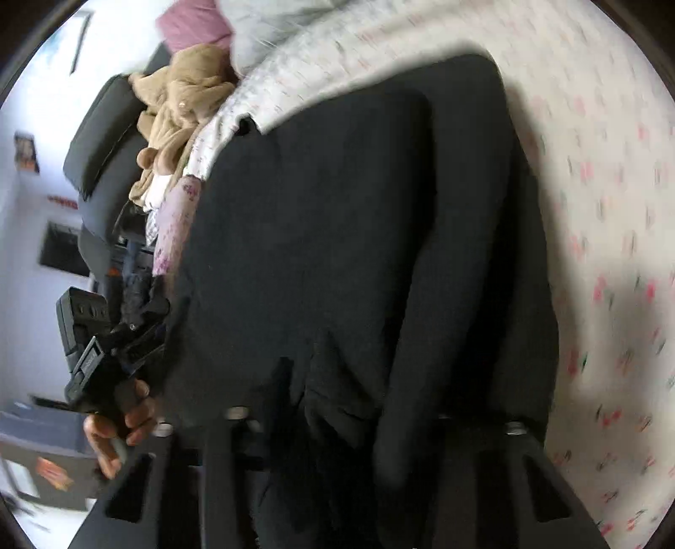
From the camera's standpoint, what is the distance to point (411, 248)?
4.36 inches

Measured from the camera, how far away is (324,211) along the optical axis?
15.7 cm

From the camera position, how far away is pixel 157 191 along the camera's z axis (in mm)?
679

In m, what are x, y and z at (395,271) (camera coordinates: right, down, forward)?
(0.026, -0.010, 0.113)

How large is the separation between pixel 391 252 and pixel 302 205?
0.086 metres

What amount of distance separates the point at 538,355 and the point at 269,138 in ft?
0.887

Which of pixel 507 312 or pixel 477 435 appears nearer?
pixel 477 435

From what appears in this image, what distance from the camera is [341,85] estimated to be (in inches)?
10.05

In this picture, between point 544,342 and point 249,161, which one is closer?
point 544,342

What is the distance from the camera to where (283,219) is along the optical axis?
17.8 cm

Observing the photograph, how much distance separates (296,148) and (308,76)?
0.222 meters

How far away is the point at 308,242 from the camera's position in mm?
160

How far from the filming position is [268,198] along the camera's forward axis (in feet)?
0.635

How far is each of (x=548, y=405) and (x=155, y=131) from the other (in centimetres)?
97.8

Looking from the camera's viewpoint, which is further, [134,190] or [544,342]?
[134,190]

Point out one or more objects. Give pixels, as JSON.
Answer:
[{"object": "black garment", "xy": [359, 211]}]

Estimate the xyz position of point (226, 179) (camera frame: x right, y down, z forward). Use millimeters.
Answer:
(-112, -116, 231)

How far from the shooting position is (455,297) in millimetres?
89
